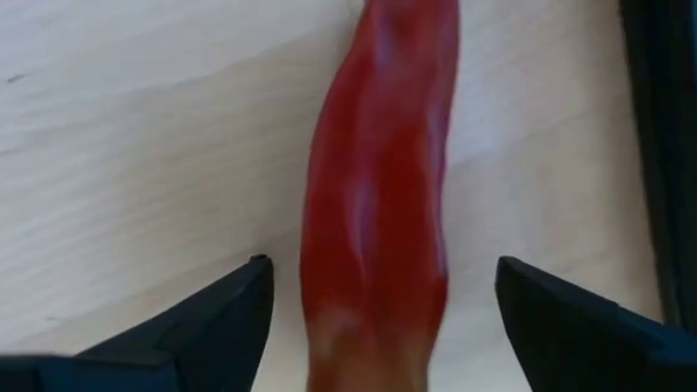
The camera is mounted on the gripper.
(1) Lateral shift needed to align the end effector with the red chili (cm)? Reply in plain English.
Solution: The off-center distance of the red chili from the gripper centerline is 0.3 centimeters left.
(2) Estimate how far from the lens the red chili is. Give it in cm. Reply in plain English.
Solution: In this image, the depth of the red chili is roughly 8.7 centimeters.
